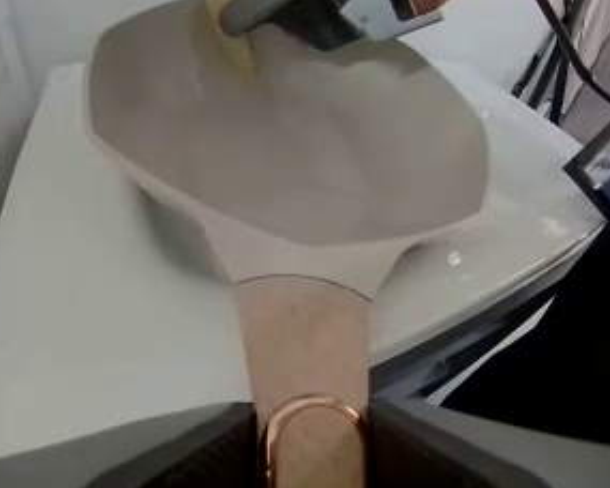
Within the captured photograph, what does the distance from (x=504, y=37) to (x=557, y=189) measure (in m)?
0.429

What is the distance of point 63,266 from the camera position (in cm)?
15.6

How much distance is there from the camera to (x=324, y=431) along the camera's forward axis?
88 millimetres

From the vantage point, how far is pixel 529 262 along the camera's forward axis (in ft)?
0.747

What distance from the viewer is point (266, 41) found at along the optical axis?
10.72 inches

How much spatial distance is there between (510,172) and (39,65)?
1.927 feet

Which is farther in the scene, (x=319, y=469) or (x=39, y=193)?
(x=39, y=193)

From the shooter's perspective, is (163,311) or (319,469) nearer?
(319,469)

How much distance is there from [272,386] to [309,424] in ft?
0.054

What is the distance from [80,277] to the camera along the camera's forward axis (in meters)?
0.154

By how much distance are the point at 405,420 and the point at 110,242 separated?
17.4 cm

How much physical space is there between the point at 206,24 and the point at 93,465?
0.316m

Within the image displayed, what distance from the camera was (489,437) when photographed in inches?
2.38

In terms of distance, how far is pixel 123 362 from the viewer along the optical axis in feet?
0.435

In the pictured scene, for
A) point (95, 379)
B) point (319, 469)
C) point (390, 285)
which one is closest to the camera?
point (319, 469)

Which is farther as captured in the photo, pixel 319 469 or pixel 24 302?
pixel 24 302

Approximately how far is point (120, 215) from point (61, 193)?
0.173ft

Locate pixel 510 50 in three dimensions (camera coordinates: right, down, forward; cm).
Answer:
(43.5, -41.1, 54.9)

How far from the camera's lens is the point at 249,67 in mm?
277

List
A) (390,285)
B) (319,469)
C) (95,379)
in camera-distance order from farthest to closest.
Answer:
(390,285) → (95,379) → (319,469)

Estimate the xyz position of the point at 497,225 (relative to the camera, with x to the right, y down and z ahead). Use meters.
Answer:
(0.164, -0.015, 0.250)

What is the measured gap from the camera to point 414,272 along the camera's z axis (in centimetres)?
19.9

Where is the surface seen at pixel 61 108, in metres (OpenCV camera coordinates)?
(-0.232, -0.128, 0.250)
